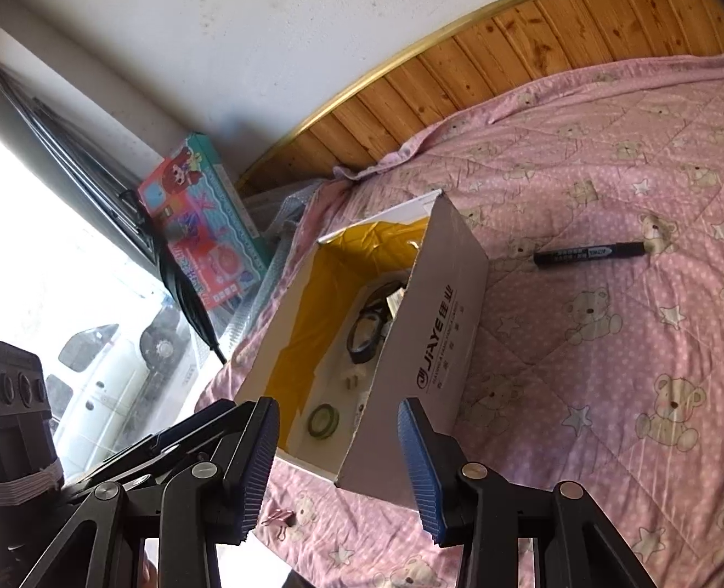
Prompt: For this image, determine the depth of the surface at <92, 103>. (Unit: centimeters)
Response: About 70.7 cm from the camera.

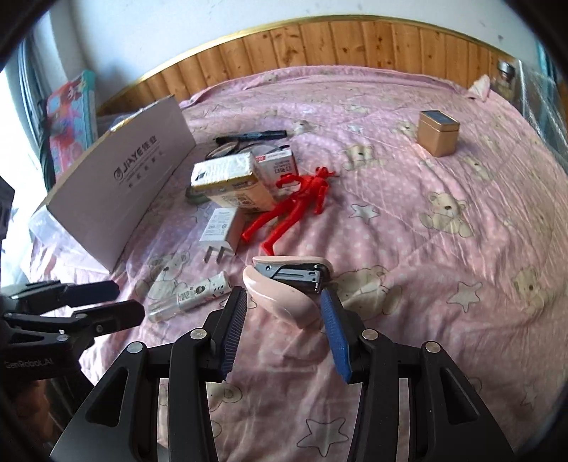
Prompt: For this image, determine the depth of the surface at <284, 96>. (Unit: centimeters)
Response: About 48.6 cm from the camera.

